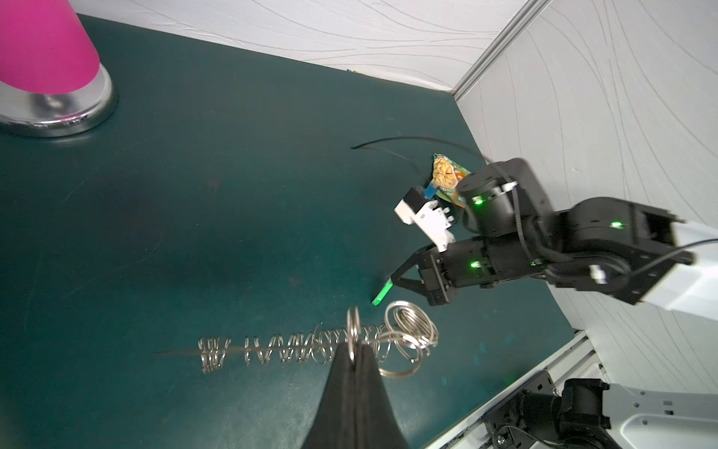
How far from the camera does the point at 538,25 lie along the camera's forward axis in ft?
2.159

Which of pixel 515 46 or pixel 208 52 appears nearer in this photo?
pixel 208 52

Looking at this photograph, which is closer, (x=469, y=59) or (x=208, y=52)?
(x=208, y=52)

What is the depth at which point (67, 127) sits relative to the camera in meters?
0.323

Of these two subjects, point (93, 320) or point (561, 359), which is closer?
point (93, 320)

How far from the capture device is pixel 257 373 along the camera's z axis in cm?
31.4

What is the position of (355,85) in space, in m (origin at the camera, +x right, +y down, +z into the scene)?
(0.002, -0.307, 0.630)

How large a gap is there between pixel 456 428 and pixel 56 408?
19.13 inches

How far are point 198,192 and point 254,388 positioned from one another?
261 millimetres

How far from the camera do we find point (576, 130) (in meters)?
0.601

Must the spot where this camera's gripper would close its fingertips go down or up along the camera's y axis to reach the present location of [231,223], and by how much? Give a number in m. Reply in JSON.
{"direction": "up", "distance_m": 0.041}

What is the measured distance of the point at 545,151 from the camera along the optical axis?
2.159ft

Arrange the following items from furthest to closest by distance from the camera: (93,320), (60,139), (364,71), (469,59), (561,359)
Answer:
(469,59)
(364,71)
(561,359)
(60,139)
(93,320)

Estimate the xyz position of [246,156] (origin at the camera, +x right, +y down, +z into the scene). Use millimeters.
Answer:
(-183, -94, 424)

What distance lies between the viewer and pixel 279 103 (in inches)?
19.78

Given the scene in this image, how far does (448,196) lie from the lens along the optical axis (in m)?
0.570

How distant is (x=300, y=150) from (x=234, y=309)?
279 millimetres

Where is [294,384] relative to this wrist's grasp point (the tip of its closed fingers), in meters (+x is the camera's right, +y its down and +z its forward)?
(-0.078, 0.152, 0.230)

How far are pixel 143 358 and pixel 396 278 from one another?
1.043 feet

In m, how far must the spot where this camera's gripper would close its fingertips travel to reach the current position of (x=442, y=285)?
0.239

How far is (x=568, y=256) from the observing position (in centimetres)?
23.2

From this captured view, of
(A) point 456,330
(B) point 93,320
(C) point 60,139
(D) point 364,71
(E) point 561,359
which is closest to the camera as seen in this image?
(B) point 93,320

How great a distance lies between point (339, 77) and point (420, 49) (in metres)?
0.246

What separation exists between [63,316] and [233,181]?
0.232m

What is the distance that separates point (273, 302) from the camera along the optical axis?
0.353 m

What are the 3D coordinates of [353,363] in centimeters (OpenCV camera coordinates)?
(0.0, 4.6, 8.4)

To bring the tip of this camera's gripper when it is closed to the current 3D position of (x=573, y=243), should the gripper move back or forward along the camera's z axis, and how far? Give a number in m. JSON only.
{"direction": "forward", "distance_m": 0.138}
